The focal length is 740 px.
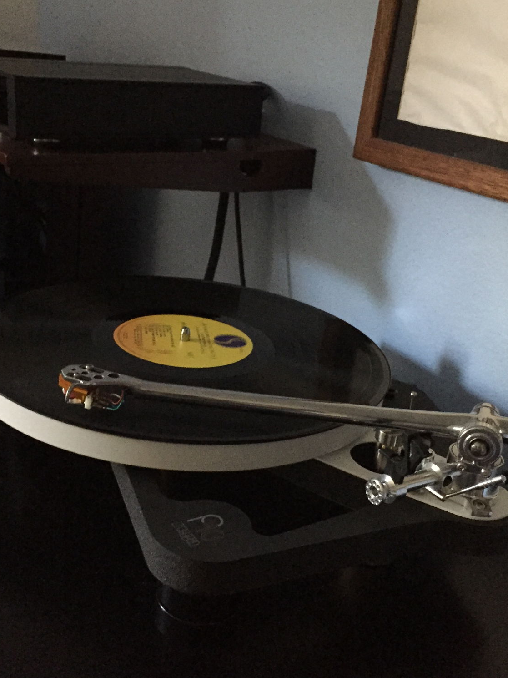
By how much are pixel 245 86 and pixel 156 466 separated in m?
0.62

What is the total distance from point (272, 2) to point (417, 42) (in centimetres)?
32

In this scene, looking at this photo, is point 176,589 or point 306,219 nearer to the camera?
point 176,589

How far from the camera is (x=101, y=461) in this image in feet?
2.55

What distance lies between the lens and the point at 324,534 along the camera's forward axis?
539 millimetres

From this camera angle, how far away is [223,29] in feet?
3.98

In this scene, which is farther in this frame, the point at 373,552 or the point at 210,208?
the point at 210,208

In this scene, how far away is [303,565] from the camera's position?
53 cm

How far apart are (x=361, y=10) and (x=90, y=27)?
79cm

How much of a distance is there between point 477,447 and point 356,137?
0.55m

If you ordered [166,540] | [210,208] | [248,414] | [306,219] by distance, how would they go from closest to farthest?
[166,540], [248,414], [306,219], [210,208]

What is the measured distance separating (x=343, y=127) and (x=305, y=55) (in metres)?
0.13

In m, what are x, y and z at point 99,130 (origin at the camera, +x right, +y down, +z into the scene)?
(-0.19, -0.26, 0.91)

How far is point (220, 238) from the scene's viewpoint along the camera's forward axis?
1.16m

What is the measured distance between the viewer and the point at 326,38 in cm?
102

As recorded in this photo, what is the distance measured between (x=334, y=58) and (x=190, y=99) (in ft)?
0.69

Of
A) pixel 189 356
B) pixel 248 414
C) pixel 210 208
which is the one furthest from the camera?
pixel 210 208

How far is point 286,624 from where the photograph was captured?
1.88ft

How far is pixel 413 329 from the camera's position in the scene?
948mm

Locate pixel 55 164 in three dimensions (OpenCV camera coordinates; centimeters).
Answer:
(-23, -20, 87)

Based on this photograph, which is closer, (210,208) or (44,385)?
(44,385)

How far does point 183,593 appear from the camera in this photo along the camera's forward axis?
54 centimetres

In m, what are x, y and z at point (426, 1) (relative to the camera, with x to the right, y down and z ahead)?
(0.20, -0.39, 0.85)
